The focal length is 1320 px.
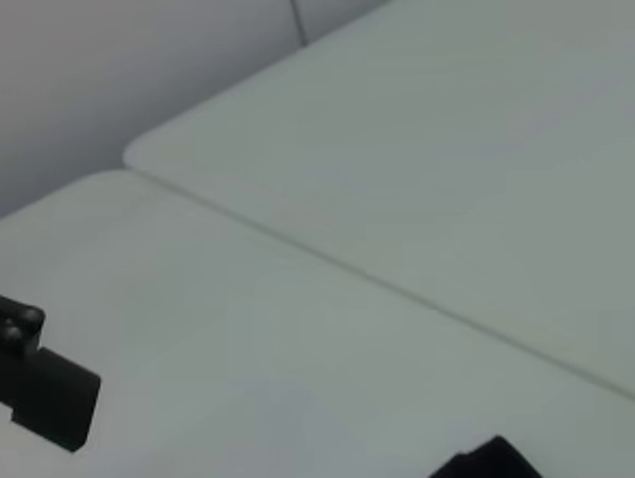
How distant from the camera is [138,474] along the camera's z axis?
56.4 cm

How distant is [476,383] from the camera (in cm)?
55.8

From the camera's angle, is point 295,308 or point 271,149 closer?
point 295,308

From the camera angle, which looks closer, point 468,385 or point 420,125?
point 468,385

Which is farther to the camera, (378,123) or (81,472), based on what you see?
(378,123)

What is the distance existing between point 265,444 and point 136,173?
311 mm

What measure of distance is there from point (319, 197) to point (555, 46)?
0.201 m

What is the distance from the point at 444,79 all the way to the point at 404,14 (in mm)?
128

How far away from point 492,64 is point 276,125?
5.57 inches

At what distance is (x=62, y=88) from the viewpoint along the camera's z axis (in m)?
0.874

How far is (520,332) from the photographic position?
1.907 feet

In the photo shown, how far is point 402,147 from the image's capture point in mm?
765

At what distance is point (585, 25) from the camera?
2.778ft

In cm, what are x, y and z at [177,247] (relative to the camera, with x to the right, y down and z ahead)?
(-7.7, 0.5, 73.0)

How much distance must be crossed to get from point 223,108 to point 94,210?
0.130 meters

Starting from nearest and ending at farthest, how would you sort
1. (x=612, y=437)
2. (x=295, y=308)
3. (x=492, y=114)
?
(x=612, y=437), (x=295, y=308), (x=492, y=114)

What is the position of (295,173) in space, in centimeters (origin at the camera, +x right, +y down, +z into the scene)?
(-1.3, -3.8, 77.2)

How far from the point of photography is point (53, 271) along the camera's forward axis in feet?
2.437

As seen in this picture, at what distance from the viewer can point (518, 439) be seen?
521 mm

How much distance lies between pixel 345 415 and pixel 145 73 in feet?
1.344

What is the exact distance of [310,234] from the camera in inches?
27.72

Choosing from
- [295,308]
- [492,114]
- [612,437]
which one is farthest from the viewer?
[492,114]

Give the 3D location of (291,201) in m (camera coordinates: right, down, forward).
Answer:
(-0.015, -0.021, 0.742)
